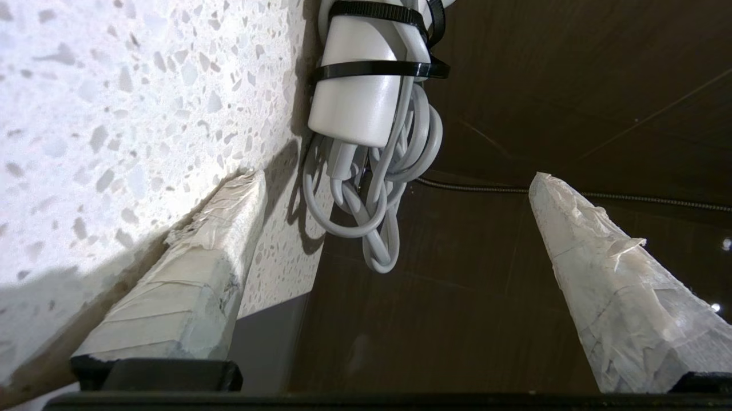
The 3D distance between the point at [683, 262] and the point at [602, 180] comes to 0.47 metres.
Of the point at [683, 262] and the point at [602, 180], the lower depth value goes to the point at [602, 180].
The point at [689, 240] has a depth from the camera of 0.91 metres.
